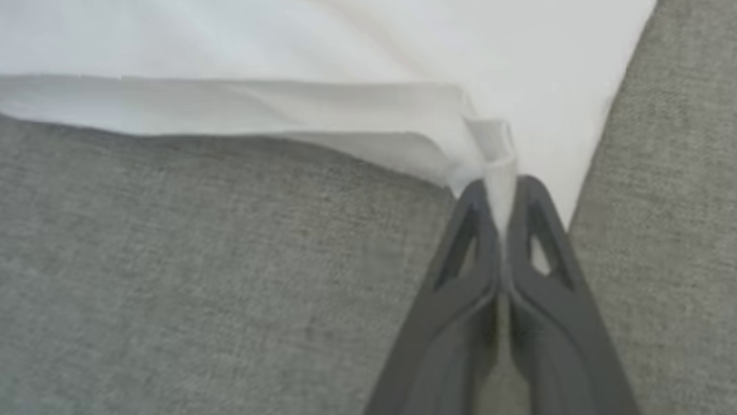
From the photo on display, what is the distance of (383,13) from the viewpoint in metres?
0.15

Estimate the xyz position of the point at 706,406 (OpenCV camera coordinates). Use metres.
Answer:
(0.056, 0.034, 0.095)

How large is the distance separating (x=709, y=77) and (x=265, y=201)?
98 mm

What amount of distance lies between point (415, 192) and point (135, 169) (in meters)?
0.06

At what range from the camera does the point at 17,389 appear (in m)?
0.12

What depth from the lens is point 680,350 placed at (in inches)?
3.95

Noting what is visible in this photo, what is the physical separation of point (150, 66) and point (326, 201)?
4.8 cm

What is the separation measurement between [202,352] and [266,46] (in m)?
0.06

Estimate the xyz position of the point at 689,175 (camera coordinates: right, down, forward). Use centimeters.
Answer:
(6.4, -0.6, 11.5)

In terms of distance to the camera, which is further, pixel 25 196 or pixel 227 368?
pixel 25 196

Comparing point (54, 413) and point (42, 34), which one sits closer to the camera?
point (54, 413)

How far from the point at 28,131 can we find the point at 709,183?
14.2cm

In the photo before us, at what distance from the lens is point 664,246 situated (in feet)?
0.36

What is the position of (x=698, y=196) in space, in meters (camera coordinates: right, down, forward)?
(0.065, -0.002, 0.113)

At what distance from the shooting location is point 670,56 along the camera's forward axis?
0.13 m

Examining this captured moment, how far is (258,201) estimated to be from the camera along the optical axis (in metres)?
0.13

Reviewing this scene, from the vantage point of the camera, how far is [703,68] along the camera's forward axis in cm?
12.6

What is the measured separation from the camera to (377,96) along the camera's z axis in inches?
4.96

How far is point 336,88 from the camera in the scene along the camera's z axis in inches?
5.08

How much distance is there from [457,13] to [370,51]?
2.4cm
